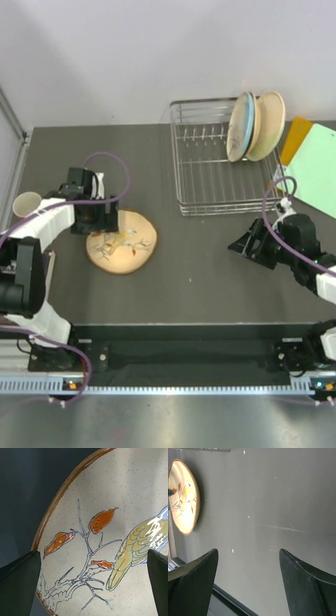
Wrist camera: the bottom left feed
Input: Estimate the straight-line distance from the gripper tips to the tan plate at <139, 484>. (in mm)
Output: 64mm
